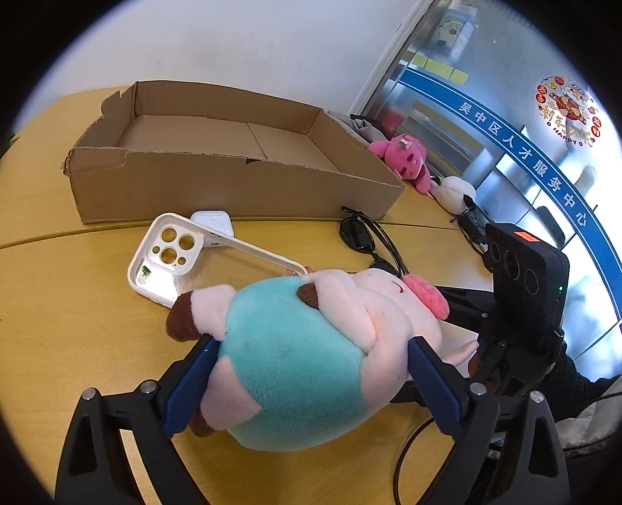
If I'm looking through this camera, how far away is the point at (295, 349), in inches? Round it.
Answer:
about 4 inches
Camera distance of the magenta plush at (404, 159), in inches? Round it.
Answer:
about 24 inches
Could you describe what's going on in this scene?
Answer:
A gripper with dark blue pads is around a plush toy with a turquoise body above a yellowish wooden table. Behind it are a phone case, a cardboard box and a bright pink plush. A glass panel with a blue banner of Chinese writing stands in the background on the right.
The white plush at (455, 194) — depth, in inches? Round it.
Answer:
about 25 inches
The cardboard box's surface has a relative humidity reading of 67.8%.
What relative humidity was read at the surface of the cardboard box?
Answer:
67.8%
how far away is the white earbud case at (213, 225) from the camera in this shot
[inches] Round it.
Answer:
about 8 inches
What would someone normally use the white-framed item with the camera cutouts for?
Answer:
Protecting a phone
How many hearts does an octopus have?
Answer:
Three
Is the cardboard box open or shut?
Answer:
Open
